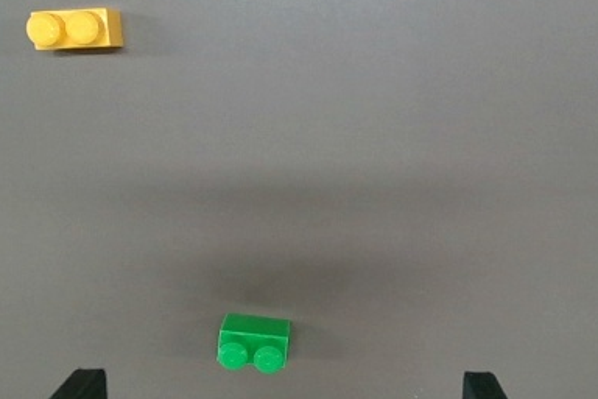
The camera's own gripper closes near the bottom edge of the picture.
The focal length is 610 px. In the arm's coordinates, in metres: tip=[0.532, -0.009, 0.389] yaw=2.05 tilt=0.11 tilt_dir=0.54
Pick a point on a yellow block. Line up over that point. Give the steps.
Yellow block: pixel (83, 27)
Going straight down, the gripper lands at: (311, 139)
Gap right in the picture ≈ -0.181 m
Gap up in the picture ≈ 0.105 m
Picture right, in the arm's axes = (cos(yaw), sin(yaw)) = (cos(2.05), sin(2.05)) = (-0.461, 0.887)
Picture up, in the arm's axes = (-sin(yaw), cos(yaw)) = (-0.887, -0.461)
Move = gap right × picture right + gap up × picture up = -0.181 × (-0.461, 0.887) + 0.105 × (-0.887, -0.461) = (-0.010, -0.209) m
Goal = tip + move = (0.532, -0.009) + (-0.010, -0.209) = (0.522, -0.218) m
Length of the move = √((-0.010)² + (-0.209)²) = 0.209 m
Already lined up (within 0.02 m)? 0.209 ≥ 0.02, so no
